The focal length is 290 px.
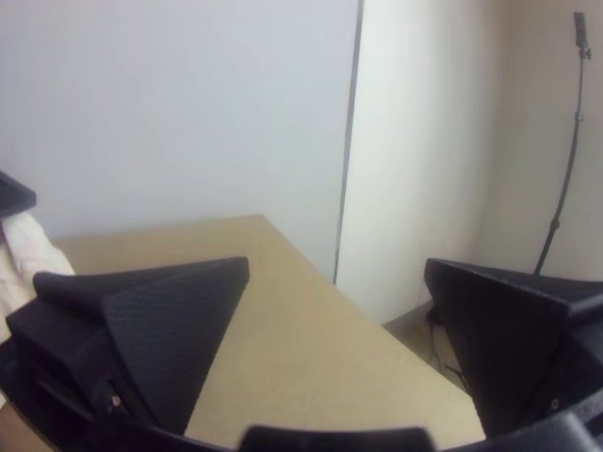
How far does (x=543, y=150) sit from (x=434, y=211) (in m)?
0.65

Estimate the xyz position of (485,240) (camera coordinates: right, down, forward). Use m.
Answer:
(1.010, 0.108, 1.367)

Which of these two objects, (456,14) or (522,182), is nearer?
(456,14)

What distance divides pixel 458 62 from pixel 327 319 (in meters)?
1.09

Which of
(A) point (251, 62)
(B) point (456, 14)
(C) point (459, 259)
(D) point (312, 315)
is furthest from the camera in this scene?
(C) point (459, 259)

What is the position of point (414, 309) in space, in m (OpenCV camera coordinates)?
(0.563, 0.443, 1.360)

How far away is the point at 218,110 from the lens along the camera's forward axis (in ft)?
1.98

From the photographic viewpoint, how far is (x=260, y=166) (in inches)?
28.02

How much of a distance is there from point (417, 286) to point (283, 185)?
2.942ft

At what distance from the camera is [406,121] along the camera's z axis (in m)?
0.87

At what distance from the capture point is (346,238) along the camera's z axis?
950mm

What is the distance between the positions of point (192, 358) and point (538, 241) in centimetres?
153.5

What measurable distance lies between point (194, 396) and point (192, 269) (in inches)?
1.55

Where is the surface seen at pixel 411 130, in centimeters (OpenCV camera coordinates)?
(37.6, -32.4, 89.9)

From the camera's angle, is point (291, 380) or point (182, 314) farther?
point (291, 380)

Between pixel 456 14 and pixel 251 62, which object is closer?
pixel 251 62

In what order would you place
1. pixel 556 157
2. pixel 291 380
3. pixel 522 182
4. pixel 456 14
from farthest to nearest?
pixel 522 182
pixel 556 157
pixel 456 14
pixel 291 380

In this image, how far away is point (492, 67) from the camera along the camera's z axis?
971 millimetres

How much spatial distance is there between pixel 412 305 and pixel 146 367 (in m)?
1.45

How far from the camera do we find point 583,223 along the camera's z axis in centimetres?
81.4

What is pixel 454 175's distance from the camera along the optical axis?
3.612 feet

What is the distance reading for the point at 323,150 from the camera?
77.6cm

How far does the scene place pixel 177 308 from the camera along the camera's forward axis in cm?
6.8
